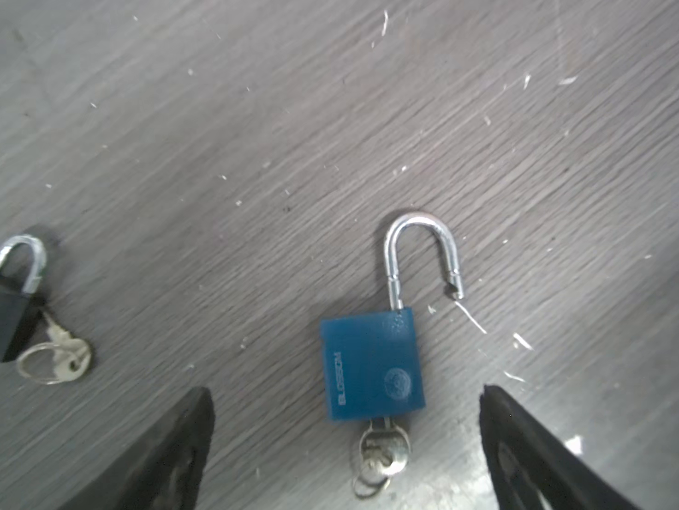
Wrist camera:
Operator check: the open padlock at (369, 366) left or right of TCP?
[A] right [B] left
[A] right
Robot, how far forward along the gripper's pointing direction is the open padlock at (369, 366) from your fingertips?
2.2 cm.
